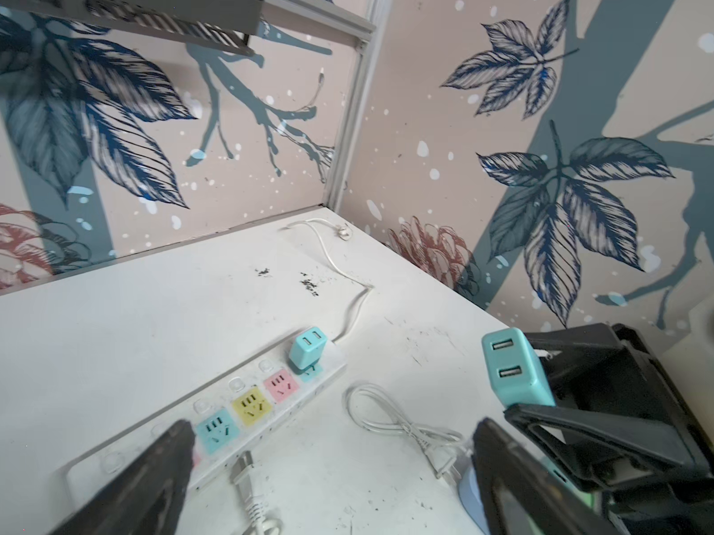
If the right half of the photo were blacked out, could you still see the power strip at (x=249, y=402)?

yes

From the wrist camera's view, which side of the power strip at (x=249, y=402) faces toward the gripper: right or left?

right

